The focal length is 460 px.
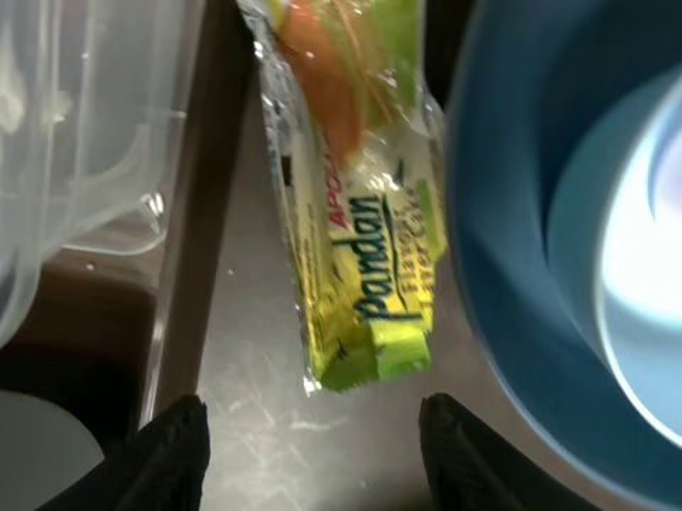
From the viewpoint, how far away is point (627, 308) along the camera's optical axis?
16.0cm

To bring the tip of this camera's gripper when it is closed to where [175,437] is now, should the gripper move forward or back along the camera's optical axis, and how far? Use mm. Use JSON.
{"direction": "back", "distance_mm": 22}

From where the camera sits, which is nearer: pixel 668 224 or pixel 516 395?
pixel 516 395

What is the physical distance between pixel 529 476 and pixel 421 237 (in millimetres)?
90

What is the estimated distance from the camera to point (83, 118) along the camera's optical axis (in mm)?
140

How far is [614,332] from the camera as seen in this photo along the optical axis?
0.512 ft

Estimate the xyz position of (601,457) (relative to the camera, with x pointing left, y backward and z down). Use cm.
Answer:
(-7.1, -13.0, 5.5)

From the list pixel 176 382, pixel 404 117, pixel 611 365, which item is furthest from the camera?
pixel 176 382

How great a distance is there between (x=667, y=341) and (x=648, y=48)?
0.095 metres

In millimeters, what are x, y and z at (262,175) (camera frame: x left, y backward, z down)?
(26, -150, -26)

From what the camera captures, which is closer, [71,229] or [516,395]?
[516,395]

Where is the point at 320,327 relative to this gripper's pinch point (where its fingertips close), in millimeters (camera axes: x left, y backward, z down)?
(-1, -39, -13)

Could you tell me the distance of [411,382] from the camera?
0.170 m

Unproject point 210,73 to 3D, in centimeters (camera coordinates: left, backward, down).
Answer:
(3.9, -13.6, -5.5)

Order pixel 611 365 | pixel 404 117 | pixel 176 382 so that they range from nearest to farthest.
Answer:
pixel 611 365 → pixel 404 117 → pixel 176 382

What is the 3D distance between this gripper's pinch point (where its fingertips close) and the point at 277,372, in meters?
0.071

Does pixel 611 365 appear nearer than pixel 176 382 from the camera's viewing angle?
Yes

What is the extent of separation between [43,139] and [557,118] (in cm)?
16.1

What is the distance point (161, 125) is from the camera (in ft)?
0.459

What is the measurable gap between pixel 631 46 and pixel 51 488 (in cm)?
22.1

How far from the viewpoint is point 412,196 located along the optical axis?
0.475ft

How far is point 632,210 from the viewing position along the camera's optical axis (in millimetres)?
154

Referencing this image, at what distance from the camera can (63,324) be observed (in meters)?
0.154

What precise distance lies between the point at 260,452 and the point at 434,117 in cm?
13.2

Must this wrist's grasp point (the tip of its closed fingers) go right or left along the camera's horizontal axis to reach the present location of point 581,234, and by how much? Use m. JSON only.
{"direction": "right", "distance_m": 0.069}

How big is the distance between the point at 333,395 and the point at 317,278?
2.13 inches

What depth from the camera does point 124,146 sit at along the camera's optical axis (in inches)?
5.63
